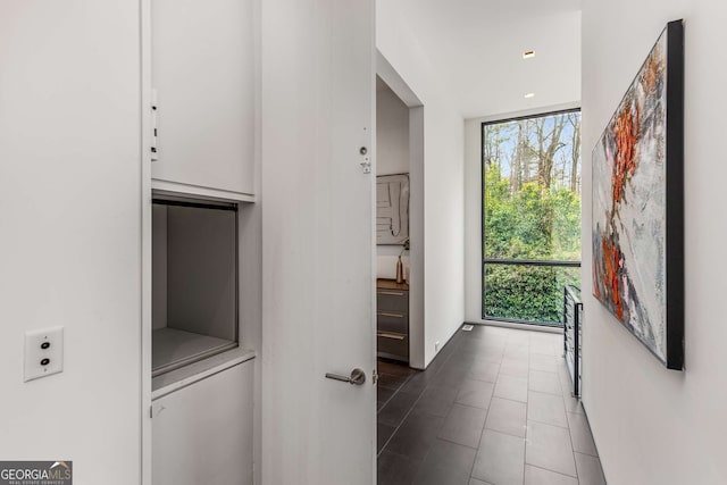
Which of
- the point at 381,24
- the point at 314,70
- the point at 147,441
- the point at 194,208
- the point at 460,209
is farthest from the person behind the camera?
the point at 460,209

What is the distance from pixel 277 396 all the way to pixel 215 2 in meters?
1.62

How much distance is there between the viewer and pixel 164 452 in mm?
1101

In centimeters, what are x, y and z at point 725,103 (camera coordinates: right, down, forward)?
(85, -33, 75)

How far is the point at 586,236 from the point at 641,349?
4.42 feet

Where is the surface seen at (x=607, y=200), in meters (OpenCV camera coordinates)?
(1.30, -0.22, 1.71)

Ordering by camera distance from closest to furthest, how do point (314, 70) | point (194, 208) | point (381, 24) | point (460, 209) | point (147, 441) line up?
point (147, 441)
point (314, 70)
point (194, 208)
point (381, 24)
point (460, 209)

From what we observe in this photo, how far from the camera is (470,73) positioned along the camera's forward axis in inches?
155

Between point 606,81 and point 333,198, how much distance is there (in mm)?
1793

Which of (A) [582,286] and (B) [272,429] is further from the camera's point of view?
(A) [582,286]

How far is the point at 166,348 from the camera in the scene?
1.46 metres

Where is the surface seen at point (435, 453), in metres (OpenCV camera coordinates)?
(0.49, 1.42, 2.16)

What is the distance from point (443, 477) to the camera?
6.37ft

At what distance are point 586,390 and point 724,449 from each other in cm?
212

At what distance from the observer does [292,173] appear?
1.32m

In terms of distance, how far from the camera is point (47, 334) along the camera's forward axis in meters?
0.78

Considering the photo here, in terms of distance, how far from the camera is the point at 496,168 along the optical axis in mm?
5328

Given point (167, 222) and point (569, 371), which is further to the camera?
point (569, 371)

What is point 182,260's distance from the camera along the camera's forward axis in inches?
67.7

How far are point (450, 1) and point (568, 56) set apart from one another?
67.3 inches

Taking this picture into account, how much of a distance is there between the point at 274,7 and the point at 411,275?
2796mm

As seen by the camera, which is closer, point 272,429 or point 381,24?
point 272,429

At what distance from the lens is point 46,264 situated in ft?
2.57
